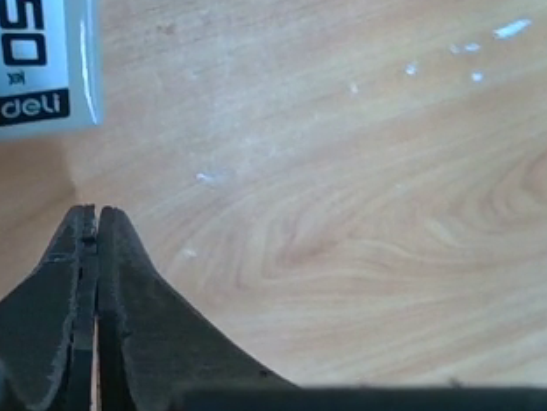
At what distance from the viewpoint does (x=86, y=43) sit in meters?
0.113

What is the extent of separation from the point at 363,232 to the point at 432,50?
46mm

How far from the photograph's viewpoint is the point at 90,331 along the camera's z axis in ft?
0.290

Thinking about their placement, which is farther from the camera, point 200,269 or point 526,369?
point 526,369

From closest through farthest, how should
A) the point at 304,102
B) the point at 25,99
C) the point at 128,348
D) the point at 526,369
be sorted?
the point at 128,348
the point at 25,99
the point at 304,102
the point at 526,369

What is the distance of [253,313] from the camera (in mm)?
190

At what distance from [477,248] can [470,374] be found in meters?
0.038

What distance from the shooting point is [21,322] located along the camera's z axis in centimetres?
8.6

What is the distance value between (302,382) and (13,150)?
0.321ft

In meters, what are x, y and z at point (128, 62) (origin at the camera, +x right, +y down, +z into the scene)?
(-0.030, -0.030, 0.154)

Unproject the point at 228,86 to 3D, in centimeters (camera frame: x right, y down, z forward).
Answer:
(-1.0, -2.6, 16.5)

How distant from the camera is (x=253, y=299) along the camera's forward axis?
0.189 meters

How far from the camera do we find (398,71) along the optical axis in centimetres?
18.2

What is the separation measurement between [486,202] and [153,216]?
8.7 centimetres

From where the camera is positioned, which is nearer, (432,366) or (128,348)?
(128,348)

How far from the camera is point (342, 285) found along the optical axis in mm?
198

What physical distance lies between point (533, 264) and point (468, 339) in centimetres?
2.6

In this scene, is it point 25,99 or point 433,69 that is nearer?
point 25,99

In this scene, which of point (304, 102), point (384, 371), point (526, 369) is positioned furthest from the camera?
point (526, 369)

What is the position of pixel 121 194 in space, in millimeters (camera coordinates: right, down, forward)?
(-33, -2, 164)

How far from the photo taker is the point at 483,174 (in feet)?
0.664

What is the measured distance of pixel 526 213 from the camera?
21.3 centimetres

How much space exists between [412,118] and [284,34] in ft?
0.131
